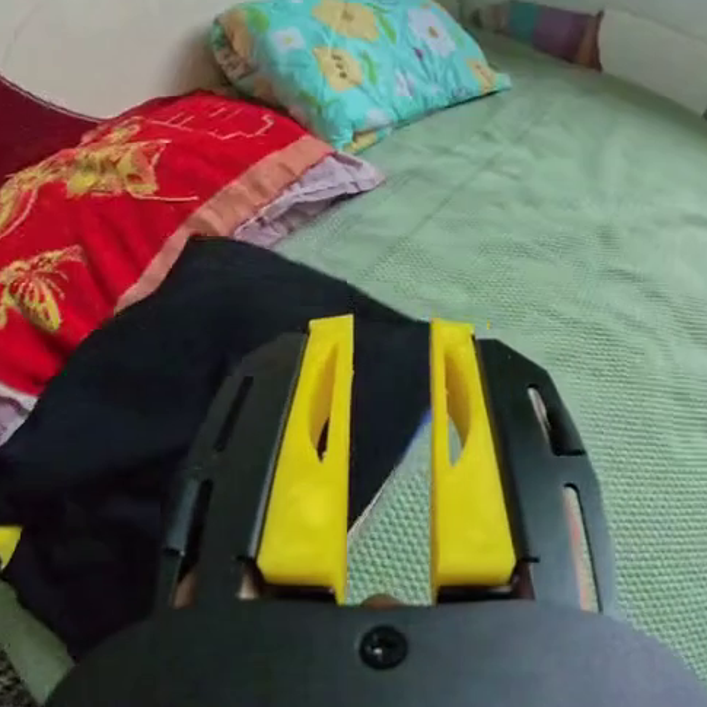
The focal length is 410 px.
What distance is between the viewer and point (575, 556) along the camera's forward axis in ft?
0.191

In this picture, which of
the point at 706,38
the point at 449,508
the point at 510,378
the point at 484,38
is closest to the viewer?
the point at 449,508

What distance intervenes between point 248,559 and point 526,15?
1.390 metres

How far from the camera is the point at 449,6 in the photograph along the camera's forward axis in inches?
37.50

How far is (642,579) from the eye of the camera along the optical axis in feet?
0.747

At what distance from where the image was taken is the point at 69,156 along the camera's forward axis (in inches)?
16.11

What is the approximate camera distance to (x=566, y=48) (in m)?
0.855

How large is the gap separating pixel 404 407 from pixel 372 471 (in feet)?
0.165

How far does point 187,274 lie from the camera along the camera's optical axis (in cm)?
31.1

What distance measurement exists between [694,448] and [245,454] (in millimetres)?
385

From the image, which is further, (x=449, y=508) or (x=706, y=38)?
(x=706, y=38)

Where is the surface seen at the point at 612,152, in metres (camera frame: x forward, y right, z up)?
(0.571, 0.451, 0.356)

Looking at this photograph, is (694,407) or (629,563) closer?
(629,563)

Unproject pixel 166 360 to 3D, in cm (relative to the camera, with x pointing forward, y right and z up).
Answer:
(28.0, -13.5, -0.6)

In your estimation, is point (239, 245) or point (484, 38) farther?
point (484, 38)

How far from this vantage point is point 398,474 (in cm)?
30.3

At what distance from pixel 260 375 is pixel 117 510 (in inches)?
8.34

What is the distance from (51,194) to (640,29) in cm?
131.4

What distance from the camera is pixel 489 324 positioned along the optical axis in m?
0.381

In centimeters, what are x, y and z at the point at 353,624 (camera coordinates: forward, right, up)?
(4.9, -0.1, -3.7)

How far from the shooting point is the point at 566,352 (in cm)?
35.2

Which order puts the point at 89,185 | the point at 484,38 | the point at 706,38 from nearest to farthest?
the point at 89,185, the point at 706,38, the point at 484,38

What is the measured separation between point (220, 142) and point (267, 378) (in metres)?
0.470
